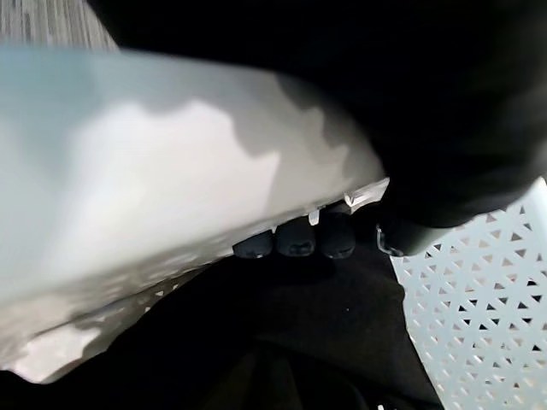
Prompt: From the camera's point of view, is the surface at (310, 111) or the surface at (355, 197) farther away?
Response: surface at (355, 197)

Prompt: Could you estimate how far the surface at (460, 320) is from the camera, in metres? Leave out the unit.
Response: 0.210

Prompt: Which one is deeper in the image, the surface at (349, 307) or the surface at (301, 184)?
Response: surface at (349, 307)

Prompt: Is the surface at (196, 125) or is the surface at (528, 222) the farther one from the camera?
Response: surface at (528, 222)

